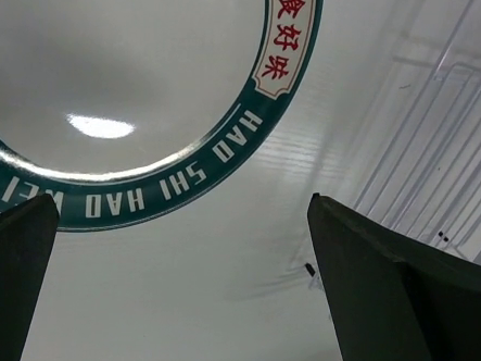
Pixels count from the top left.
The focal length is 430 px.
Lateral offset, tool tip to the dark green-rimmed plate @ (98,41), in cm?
Left by 3.3 centimeters
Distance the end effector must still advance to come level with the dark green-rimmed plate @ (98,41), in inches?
~2.4 inches
